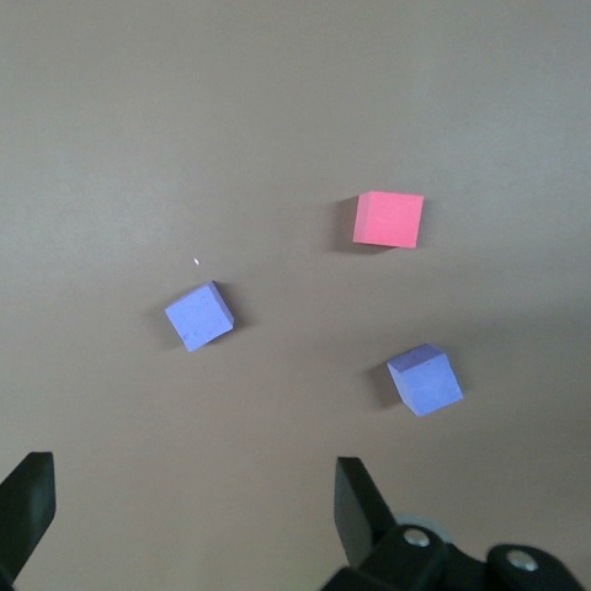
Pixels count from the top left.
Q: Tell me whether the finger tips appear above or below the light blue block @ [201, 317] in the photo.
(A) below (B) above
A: (A) below
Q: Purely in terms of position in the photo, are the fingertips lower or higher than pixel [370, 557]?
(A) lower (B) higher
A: (B) higher
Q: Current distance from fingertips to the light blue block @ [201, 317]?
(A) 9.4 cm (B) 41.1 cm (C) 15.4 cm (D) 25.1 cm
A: (B) 41.1 cm
